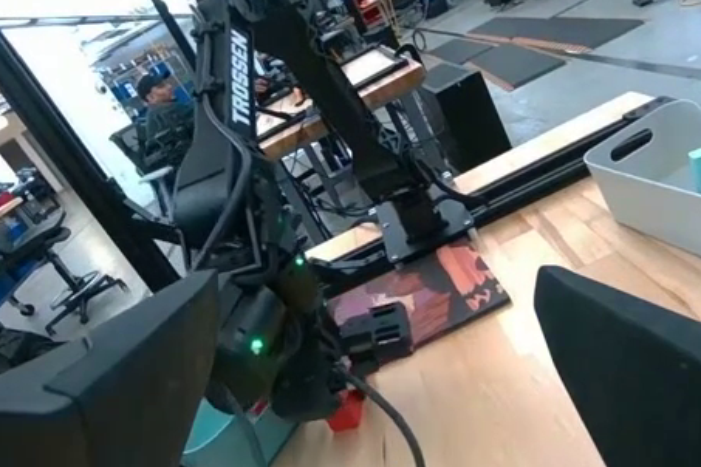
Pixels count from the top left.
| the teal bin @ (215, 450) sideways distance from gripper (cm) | left: 13 |
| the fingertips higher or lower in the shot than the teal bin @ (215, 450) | higher |
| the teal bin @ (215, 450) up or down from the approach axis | down |
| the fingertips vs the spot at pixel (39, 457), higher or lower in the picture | higher |
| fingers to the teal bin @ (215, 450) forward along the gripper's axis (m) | 0.25 |
